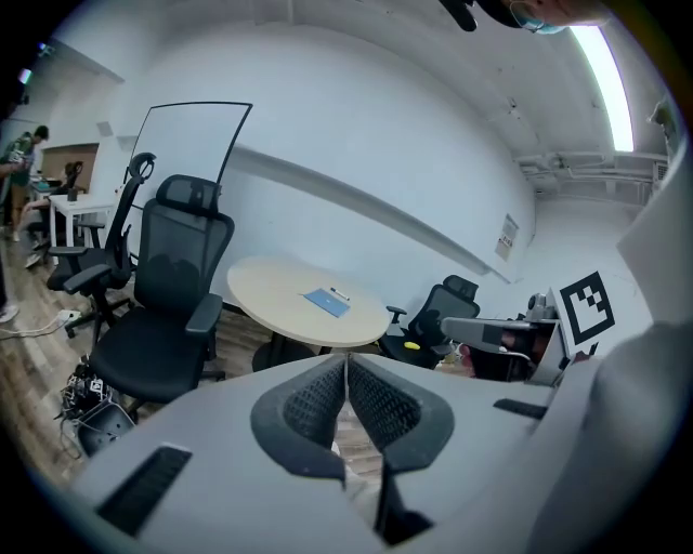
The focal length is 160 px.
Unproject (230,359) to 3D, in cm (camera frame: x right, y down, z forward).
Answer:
(-93.4, 66.7, 105.4)

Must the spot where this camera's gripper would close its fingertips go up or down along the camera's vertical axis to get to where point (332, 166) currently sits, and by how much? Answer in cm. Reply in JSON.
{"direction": "up", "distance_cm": 92.4}

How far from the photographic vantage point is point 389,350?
4.165ft

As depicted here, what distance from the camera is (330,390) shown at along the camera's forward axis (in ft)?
0.280

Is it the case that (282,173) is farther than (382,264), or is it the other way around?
(382,264)

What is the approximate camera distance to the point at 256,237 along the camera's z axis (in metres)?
1.339

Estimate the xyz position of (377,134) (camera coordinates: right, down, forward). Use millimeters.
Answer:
(250, -1191, 1106)

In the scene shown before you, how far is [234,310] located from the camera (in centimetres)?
153.6

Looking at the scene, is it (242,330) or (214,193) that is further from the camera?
(242,330)

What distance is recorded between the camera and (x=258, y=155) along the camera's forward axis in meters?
1.058

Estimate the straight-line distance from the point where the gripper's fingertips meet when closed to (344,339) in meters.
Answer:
0.557

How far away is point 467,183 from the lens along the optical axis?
137.1 centimetres

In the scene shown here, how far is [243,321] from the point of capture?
150.4cm

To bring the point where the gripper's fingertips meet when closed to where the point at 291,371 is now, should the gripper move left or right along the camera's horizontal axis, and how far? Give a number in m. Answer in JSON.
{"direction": "left", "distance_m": 0.038}

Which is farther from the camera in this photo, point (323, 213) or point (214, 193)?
point (323, 213)

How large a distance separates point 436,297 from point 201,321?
71.54 inches

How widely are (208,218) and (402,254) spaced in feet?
5.293

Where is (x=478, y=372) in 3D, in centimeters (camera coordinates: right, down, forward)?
(16.2, 12.0, 15.3)

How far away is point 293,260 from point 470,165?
208.2 centimetres

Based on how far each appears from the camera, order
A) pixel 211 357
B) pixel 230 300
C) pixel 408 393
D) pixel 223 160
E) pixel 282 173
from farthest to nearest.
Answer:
pixel 230 300
pixel 282 173
pixel 223 160
pixel 211 357
pixel 408 393

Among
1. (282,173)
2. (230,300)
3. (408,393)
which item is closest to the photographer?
(408,393)

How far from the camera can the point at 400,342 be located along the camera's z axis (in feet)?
4.585

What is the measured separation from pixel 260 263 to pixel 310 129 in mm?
1114

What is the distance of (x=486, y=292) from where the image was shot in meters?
2.076

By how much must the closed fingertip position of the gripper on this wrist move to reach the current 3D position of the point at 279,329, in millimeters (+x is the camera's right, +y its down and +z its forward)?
(-252, 139, 440)

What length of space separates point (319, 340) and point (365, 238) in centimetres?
115.4

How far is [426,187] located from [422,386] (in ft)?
5.519
